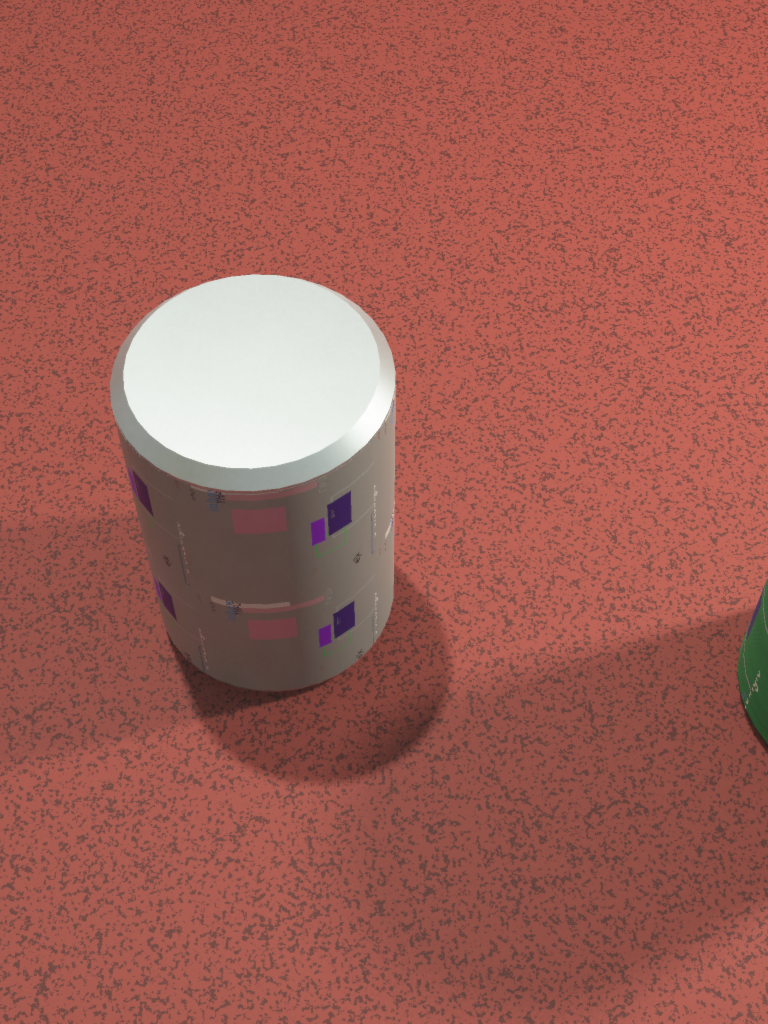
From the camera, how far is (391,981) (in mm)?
392

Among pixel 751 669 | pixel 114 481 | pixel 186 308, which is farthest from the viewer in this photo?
pixel 114 481

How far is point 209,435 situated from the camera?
36.1 cm

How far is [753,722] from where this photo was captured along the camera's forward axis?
431mm

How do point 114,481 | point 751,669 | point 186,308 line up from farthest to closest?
point 114,481 → point 751,669 → point 186,308

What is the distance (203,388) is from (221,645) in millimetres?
87

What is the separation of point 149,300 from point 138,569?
120 mm

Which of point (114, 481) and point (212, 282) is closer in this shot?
point (212, 282)

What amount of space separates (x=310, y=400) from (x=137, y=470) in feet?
0.158

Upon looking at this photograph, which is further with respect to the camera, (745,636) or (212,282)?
(745,636)

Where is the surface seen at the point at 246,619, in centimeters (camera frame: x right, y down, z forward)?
(-3.8, 3.0, 40.5)

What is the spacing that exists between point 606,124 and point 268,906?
0.353 m

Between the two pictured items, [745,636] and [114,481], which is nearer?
[745,636]

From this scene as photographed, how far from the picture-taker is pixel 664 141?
0.590m

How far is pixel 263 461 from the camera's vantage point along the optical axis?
35.6cm

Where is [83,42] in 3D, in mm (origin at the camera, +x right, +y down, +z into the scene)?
(-130, -203, 628)

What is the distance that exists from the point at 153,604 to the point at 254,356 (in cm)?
11.7

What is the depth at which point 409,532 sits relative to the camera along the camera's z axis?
0.477m

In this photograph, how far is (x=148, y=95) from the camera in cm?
60.7

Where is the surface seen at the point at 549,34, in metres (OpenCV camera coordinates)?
(0.072, -0.207, 0.631)

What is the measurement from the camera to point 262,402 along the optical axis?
1.203 feet

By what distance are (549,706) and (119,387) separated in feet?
0.537

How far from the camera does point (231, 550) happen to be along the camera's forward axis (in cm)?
37.7
